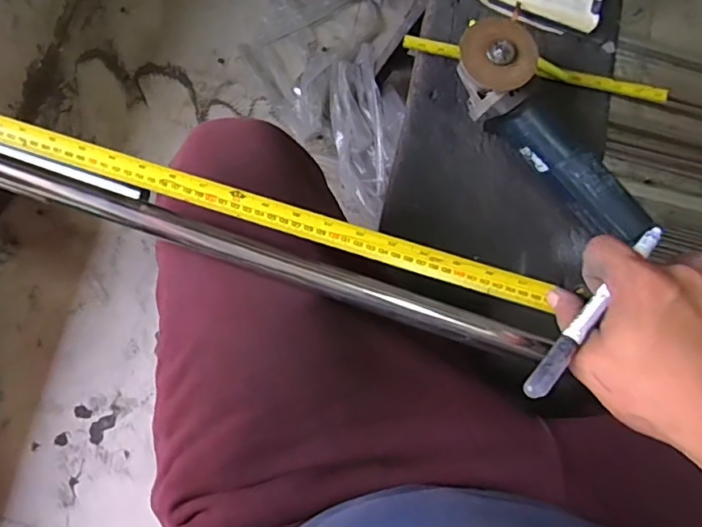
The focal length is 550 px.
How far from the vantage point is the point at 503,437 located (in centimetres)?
47.5

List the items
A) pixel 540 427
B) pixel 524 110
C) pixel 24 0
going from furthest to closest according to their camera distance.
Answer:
pixel 24 0 → pixel 524 110 → pixel 540 427

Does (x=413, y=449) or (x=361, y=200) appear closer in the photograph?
(x=413, y=449)

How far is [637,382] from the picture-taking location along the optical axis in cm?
34.1

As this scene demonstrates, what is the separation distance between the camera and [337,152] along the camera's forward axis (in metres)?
1.072

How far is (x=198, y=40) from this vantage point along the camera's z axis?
43.01 inches

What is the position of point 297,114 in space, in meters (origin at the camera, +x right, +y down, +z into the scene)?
(-0.111, -0.305, 1.084)

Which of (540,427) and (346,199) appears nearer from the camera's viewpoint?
(540,427)

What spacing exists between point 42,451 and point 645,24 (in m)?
1.482

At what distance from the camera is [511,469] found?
0.452m

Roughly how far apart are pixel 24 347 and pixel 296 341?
804 mm

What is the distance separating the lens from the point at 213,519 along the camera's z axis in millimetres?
416

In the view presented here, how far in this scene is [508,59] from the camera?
2.027 feet

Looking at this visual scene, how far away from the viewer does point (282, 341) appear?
1.426 feet

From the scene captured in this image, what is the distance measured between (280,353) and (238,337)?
3.6 centimetres

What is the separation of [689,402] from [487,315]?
0.150 metres

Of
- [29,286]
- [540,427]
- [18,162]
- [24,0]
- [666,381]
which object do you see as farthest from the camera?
[29,286]

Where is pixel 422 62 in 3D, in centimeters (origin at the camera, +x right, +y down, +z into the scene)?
(9.1, -26.4, 71.1)

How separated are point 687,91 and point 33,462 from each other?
57.05 inches

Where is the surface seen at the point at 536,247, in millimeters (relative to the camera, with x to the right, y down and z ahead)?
(223, -22, 701)

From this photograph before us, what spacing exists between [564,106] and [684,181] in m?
0.585

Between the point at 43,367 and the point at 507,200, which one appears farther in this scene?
the point at 43,367

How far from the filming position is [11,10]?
34.59 inches
